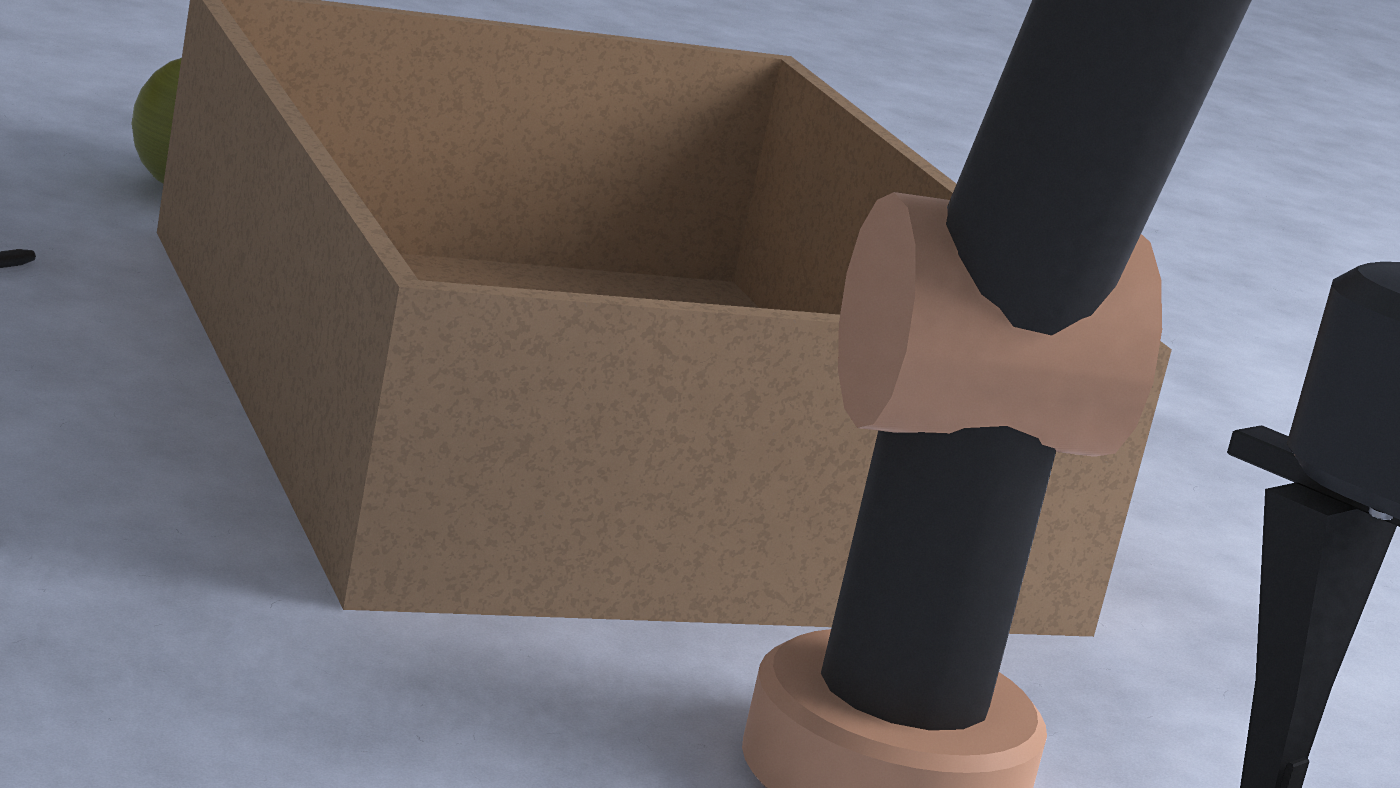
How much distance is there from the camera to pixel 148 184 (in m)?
1.403

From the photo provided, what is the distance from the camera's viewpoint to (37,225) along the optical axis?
131.0 cm

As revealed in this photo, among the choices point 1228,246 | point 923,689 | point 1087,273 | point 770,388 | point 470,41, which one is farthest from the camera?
point 1228,246

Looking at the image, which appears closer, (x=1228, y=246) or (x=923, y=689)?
(x=923, y=689)

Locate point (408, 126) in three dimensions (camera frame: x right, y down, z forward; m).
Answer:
(-0.138, -0.127, 1.347)

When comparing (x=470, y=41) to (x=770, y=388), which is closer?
(x=770, y=388)

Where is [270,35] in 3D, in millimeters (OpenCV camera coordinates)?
(-198, -165, 1308)

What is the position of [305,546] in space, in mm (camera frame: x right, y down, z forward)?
(-143, 55, 1032)

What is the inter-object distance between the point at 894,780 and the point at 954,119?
1.052 metres

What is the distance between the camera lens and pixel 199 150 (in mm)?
1258

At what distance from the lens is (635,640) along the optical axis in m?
1.013

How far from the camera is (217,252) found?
1.211 metres

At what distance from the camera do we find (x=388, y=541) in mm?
984

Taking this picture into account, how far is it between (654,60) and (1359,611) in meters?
0.795

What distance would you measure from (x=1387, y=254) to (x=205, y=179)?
844mm

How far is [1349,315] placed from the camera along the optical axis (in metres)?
0.586

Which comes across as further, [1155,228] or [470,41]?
[1155,228]

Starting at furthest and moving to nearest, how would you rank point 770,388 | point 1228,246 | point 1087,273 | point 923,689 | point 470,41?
1. point 1228,246
2. point 470,41
3. point 770,388
4. point 923,689
5. point 1087,273

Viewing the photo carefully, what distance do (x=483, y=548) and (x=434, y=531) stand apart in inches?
0.78

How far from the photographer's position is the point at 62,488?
103.7 centimetres

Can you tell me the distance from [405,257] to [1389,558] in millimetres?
480

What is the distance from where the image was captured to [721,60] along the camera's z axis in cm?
138.7

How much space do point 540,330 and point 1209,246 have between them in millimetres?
825
